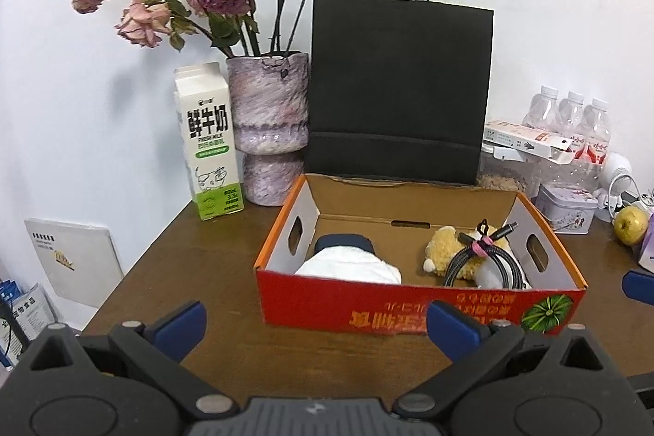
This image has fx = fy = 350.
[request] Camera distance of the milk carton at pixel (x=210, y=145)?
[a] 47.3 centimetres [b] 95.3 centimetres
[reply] a
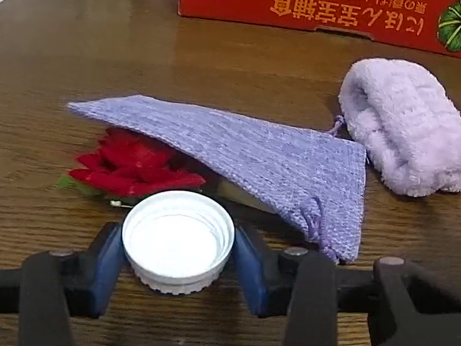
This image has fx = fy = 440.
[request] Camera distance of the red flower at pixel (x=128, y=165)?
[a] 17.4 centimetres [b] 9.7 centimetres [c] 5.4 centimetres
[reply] a
